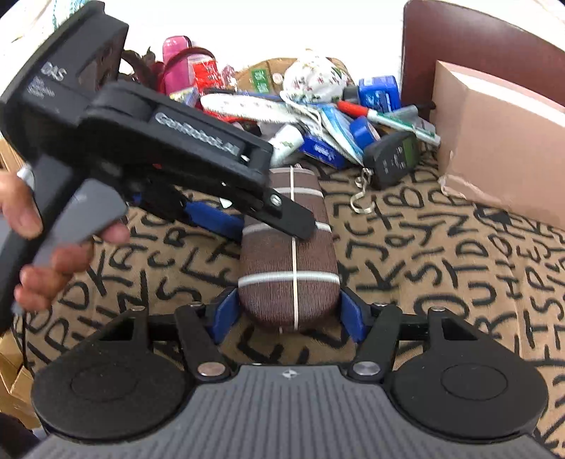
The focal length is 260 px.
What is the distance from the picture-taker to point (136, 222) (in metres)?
0.237

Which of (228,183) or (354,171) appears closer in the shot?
(228,183)

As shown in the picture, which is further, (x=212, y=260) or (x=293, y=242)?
(x=212, y=260)

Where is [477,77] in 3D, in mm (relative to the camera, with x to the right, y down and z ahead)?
(329, -266, 318)

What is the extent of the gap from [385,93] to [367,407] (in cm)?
37.6

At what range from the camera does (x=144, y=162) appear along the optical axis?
96 mm

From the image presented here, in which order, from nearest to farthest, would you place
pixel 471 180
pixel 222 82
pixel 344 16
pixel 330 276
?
pixel 330 276
pixel 471 180
pixel 222 82
pixel 344 16

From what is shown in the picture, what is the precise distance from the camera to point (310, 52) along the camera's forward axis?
0.340 metres

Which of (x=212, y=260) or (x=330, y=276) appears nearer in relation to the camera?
(x=330, y=276)

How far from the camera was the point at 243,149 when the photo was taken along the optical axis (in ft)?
0.314

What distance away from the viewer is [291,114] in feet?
0.953

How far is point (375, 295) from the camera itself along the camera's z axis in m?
0.168

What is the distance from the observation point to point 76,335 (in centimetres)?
14.2

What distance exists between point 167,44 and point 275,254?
637 millimetres

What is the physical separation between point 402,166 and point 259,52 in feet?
1.425

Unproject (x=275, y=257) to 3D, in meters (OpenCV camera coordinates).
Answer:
(-0.007, 0.014, 0.128)

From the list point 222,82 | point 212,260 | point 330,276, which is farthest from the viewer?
point 222,82

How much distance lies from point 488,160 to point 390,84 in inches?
7.25

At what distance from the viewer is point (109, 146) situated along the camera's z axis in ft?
0.286

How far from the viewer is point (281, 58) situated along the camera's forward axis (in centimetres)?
34.4

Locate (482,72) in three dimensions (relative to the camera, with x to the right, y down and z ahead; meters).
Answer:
(0.347, -0.282, 0.315)

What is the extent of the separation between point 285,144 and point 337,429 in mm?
241

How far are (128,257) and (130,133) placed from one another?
16.2cm
